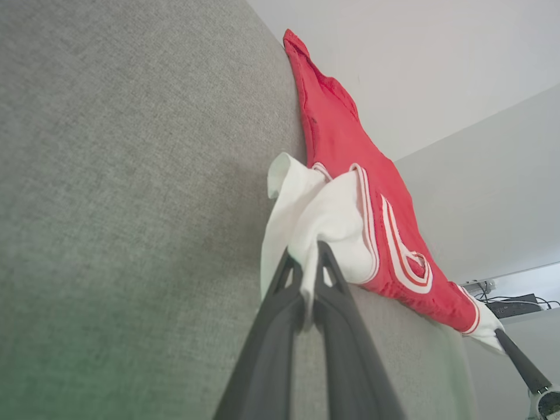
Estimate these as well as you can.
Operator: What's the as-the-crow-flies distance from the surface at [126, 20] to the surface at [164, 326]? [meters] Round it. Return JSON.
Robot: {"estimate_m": 0.17}
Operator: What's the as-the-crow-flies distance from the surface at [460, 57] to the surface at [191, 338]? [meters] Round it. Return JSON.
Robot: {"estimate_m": 0.62}
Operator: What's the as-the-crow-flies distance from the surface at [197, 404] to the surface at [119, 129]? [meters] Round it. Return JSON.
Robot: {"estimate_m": 0.13}
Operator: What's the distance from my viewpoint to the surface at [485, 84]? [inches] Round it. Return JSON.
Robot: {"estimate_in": 20}
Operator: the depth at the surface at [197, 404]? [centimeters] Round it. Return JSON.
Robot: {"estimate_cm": 13}
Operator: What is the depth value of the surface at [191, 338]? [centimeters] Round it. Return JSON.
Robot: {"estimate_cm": 13}
